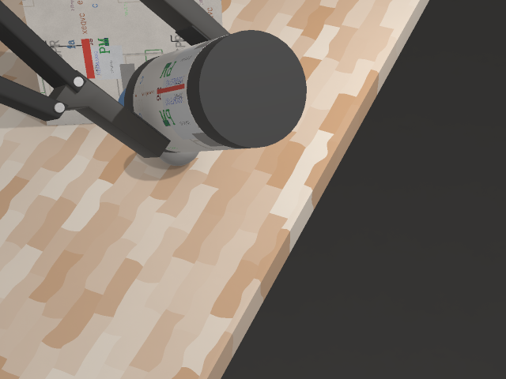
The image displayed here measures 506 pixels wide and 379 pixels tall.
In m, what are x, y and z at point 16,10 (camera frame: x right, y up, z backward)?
(-0.231, 0.174, -1.067)

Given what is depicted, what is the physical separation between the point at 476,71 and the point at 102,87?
1682 millimetres

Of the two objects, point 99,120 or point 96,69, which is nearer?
point 99,120

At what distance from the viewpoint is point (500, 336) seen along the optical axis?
76.29 inches

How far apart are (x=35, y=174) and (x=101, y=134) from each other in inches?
2.73

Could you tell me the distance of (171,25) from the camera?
54.7 cm

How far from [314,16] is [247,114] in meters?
0.598

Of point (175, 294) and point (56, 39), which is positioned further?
point (56, 39)

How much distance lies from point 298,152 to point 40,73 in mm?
420

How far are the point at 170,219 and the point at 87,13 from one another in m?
0.176

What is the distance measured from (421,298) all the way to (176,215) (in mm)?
1209

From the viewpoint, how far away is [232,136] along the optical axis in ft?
1.540

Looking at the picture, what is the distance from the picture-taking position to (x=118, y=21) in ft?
2.860

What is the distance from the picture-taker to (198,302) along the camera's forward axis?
0.803m

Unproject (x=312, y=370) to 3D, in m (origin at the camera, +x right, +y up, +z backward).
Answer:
(0.103, -0.314, -1.893)

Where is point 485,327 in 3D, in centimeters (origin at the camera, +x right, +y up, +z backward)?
(41.4, -24.6, -195.3)

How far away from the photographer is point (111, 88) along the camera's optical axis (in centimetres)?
91.9

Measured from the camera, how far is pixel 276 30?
103.6cm

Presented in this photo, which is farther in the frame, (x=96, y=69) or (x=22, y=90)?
(x=96, y=69)

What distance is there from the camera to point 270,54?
47.6 centimetres

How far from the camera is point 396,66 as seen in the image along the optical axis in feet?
8.150

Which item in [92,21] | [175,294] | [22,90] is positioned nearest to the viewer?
[22,90]

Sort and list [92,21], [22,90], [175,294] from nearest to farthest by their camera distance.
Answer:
[22,90] < [175,294] < [92,21]
